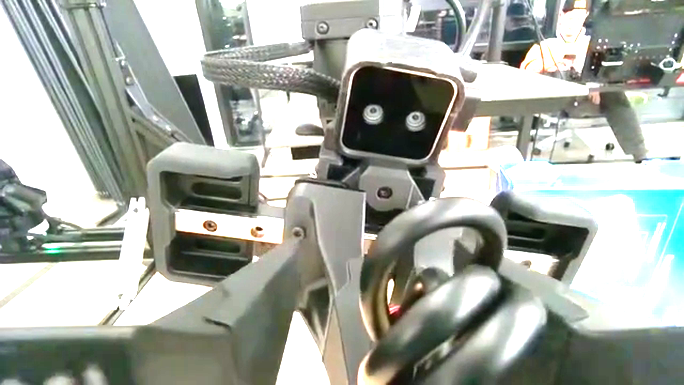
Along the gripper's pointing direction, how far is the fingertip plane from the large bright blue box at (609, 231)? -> 19.1 centimetres.
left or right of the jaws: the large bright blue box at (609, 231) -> Right.
